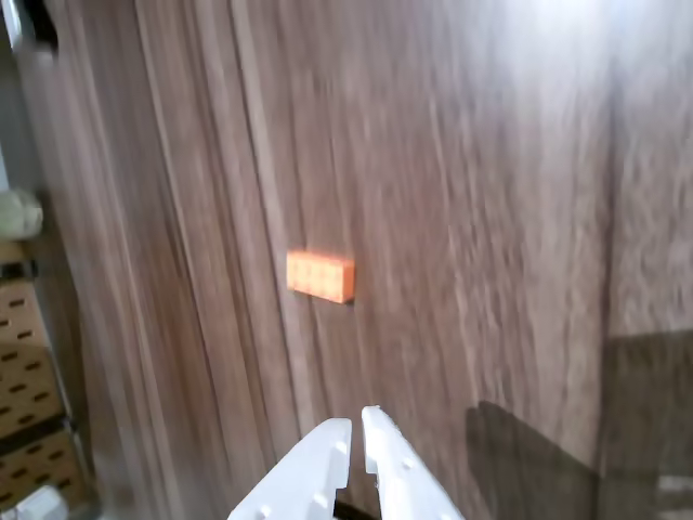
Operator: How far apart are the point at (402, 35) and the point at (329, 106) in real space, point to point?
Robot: 36 mm
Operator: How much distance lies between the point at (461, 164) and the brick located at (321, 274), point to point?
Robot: 71 mm
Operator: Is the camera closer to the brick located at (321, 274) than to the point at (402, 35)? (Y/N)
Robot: N
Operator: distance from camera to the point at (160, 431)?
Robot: 305 mm
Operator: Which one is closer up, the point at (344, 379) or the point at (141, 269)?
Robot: the point at (344, 379)
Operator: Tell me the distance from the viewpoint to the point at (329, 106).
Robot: 152 mm
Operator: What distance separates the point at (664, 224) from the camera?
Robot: 95 mm
